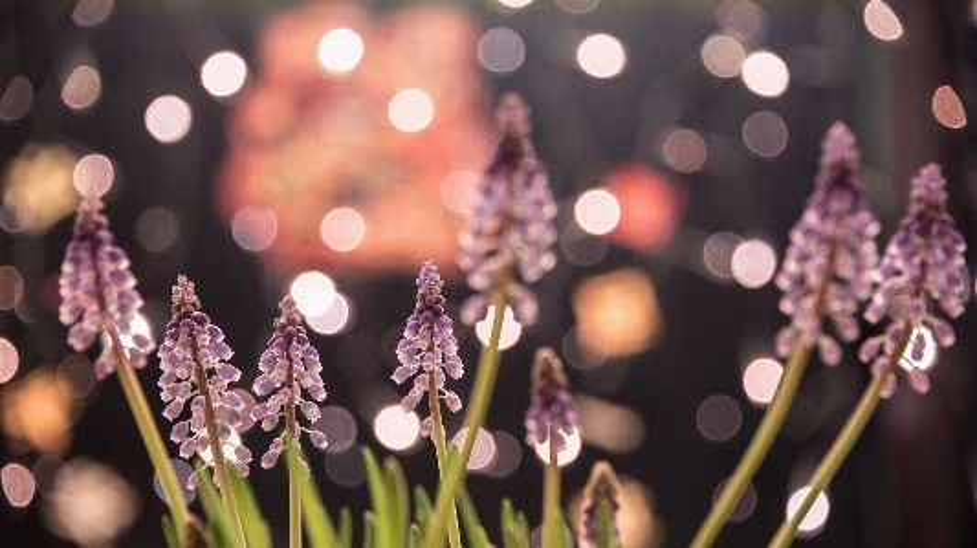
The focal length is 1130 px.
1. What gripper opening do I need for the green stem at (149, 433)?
4 mm
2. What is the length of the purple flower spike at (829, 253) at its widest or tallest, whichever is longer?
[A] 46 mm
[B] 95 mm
A
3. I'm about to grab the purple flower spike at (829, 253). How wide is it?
18 mm
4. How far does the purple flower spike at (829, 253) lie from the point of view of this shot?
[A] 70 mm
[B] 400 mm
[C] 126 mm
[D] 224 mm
D
